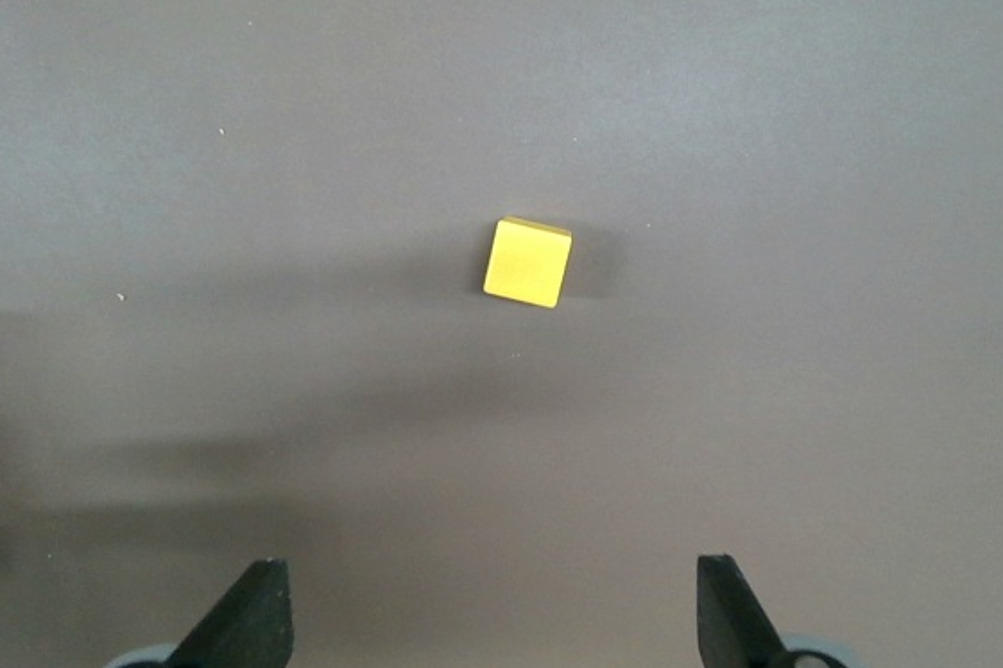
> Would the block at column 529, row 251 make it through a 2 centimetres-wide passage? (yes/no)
No.
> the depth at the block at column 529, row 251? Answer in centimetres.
46.1 centimetres.
